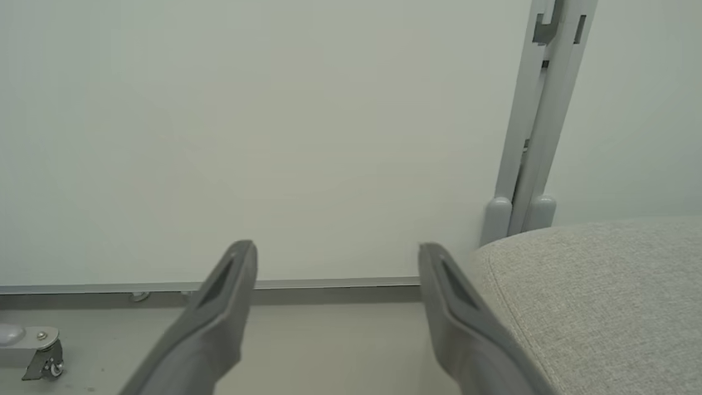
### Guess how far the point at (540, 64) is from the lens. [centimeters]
Maybe 58.0 cm.

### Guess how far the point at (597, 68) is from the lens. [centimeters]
Maybe 57.9 cm.

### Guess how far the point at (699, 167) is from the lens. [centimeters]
Maybe 65.2 cm.

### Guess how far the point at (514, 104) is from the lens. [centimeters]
Maybe 60.2 cm.

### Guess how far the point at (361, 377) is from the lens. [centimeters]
Maybe 63.7 cm.

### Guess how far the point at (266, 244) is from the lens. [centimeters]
Maybe 68.7 cm.

